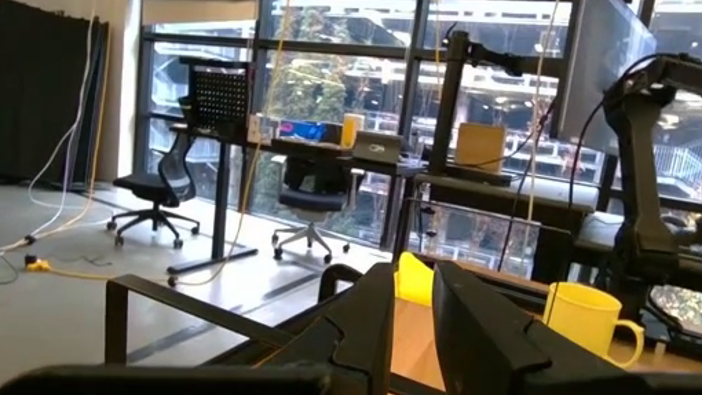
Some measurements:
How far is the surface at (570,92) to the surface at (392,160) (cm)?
120

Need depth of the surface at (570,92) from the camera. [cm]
96

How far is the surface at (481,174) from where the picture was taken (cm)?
126

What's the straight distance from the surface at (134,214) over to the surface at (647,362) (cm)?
337

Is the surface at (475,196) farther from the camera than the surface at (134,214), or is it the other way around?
surface at (134,214)

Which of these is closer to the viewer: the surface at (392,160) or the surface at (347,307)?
surface at (347,307)

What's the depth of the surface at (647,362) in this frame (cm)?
59

